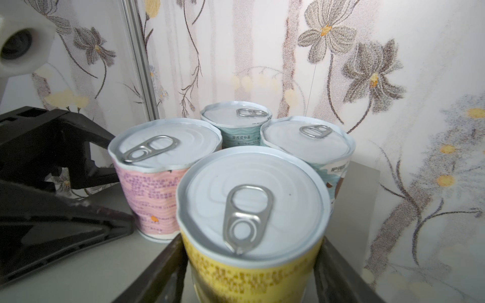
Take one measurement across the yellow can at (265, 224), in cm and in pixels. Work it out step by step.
Physical size ≈ 6.1 cm
Edge pixels: (178, 224), (326, 224)
Size in pixels = 326 − 178 = 148 px
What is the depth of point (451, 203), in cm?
27.0
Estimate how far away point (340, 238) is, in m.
0.13
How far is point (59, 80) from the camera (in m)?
0.48
